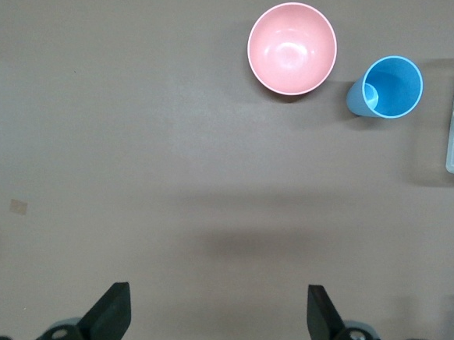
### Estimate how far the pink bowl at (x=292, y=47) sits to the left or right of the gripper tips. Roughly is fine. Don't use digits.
ninety-six millimetres to the right

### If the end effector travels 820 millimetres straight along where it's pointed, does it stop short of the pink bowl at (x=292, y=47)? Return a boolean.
false

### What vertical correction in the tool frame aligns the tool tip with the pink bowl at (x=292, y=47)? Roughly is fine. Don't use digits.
two hundred thirty-seven millimetres up

